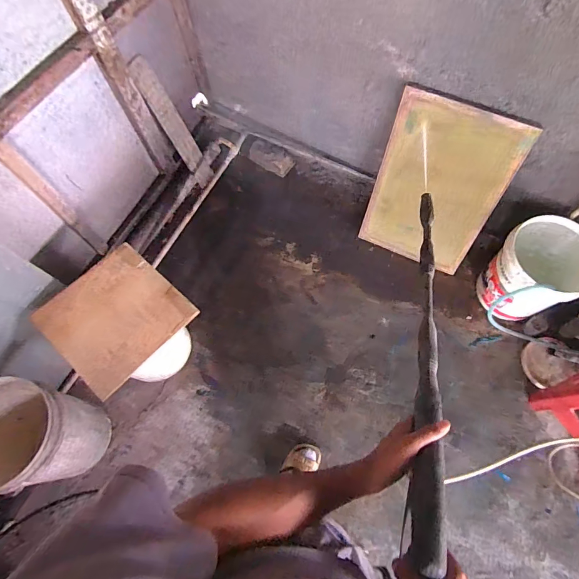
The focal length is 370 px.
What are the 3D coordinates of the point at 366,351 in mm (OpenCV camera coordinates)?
(317, 247, 1463)

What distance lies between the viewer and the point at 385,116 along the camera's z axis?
1.389 metres

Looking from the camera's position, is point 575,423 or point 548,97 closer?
point 548,97

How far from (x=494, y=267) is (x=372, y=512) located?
984 millimetres

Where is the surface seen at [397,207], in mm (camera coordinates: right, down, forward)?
(445, -333, 1472)

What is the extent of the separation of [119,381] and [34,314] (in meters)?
0.383

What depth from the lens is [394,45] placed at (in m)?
1.177

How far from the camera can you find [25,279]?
1231 millimetres

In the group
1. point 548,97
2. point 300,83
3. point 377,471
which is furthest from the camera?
point 300,83

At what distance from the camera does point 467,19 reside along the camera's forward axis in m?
1.006

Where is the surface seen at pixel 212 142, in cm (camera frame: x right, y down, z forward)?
(-37.3, -73.1, 188.8)

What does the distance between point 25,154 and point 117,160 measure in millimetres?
367

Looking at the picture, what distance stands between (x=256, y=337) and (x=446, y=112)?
1.050 m

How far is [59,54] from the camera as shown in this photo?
119.4 centimetres

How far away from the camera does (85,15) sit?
1.183 metres

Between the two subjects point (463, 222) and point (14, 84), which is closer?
point (14, 84)

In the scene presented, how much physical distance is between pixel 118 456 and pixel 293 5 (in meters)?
1.669

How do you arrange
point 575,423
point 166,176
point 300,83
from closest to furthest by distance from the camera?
point 575,423
point 300,83
point 166,176

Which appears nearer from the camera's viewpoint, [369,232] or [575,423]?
[575,423]

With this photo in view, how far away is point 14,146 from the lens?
1.162 meters

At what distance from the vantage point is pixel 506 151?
1.178 metres

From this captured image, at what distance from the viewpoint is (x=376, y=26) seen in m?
1.151

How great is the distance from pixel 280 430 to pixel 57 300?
0.868m
